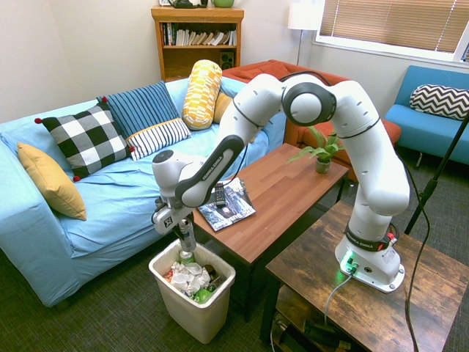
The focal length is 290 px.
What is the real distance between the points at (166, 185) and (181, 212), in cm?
14.1
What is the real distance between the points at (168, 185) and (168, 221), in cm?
13.7
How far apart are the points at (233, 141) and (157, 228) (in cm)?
40.4
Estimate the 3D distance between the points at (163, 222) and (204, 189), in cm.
22.7
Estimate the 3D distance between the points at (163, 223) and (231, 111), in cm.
42.7
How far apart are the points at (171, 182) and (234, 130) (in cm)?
26.6
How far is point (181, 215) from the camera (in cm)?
99.1
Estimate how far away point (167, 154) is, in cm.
87.0
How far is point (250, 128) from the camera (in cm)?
76.2
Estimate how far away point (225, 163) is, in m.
0.772
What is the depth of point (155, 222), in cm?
92.8
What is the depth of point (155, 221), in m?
0.924
